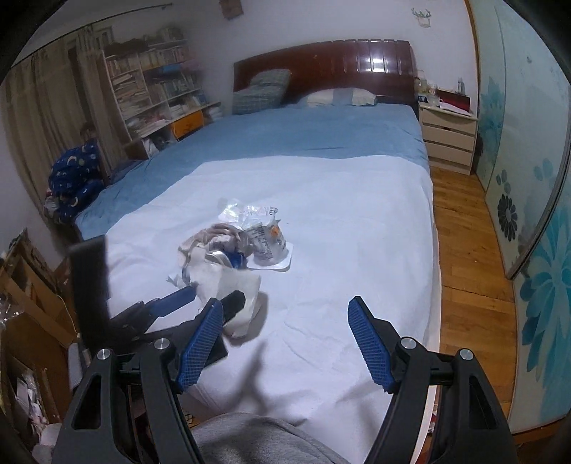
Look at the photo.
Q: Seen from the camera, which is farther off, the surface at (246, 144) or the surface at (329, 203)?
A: surface at (246, 144)
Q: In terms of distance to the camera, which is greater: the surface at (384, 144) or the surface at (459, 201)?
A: surface at (459, 201)
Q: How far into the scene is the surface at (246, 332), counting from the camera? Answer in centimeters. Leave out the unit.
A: 24.1
